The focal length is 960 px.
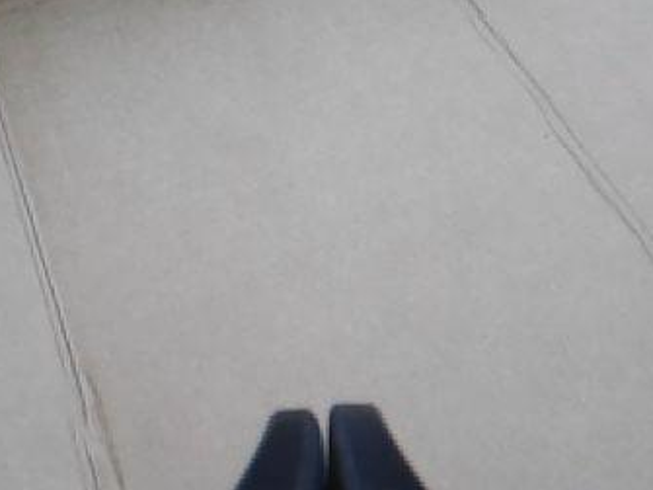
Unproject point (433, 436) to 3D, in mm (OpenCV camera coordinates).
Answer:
(32, 57, 291)

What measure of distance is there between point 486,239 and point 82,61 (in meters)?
0.18

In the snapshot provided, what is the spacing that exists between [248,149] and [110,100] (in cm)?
6.0

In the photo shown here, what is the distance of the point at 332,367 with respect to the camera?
305mm

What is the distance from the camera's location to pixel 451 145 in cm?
35.8

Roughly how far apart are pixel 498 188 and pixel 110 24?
174 millimetres

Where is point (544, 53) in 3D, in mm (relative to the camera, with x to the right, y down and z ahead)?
(88, -77, 388)

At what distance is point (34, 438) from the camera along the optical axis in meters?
0.29

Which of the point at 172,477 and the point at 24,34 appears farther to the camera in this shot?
the point at 24,34

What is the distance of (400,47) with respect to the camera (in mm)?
389

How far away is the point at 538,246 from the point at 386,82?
9.2cm

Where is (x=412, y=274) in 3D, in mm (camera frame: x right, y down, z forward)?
(29, 10, 325)

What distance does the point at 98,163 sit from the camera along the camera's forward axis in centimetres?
35.4

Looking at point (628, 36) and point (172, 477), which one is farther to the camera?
point (628, 36)

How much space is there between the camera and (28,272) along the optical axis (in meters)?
0.33

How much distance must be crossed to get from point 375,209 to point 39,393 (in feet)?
0.42

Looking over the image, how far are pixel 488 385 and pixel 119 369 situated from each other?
0.12 meters

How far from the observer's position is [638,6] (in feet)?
1.33

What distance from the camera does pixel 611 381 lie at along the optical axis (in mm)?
303

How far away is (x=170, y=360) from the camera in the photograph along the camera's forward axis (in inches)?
12.10
